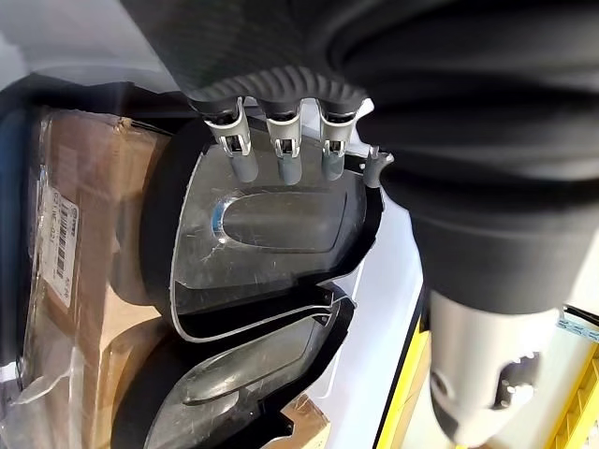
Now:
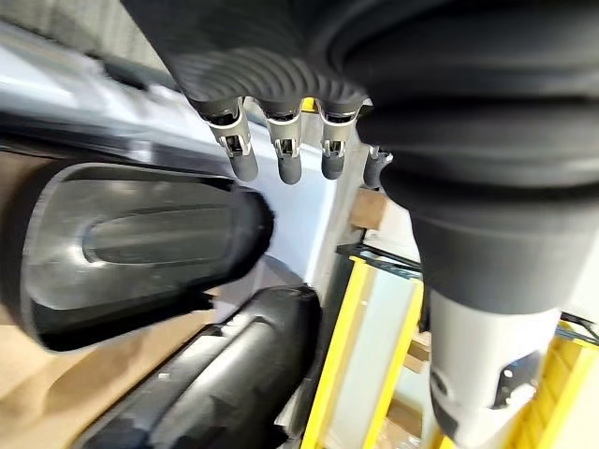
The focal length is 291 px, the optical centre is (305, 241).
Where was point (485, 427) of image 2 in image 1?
on the gripper
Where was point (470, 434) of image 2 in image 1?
on the gripper
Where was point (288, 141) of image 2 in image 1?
on the gripper
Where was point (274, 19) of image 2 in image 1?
on the gripper
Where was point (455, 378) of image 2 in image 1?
on the gripper
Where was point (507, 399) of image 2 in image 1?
on the gripper
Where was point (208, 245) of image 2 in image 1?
[319, 233]
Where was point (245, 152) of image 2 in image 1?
on the gripper
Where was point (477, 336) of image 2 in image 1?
on the gripper
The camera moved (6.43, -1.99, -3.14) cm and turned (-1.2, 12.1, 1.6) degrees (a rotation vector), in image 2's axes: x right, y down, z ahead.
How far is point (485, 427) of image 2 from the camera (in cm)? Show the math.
Match in image 1: it moves with the camera, so can't triangulate
Estimated depth ~ 6.9 cm
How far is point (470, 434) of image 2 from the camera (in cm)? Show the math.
Match in image 1: it moves with the camera, so can't triangulate
Estimated depth ~ 7.1 cm
